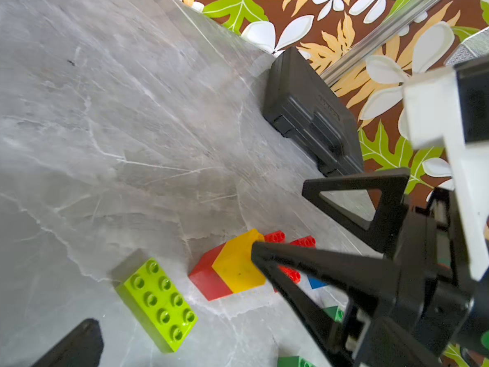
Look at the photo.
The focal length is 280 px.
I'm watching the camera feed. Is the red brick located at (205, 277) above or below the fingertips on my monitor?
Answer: above
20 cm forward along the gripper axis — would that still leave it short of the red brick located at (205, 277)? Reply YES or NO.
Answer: NO
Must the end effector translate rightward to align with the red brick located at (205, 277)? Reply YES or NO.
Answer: NO
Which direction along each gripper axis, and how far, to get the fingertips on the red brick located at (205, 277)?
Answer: 2.7 cm left, 10.1 cm down, 12.6 cm forward
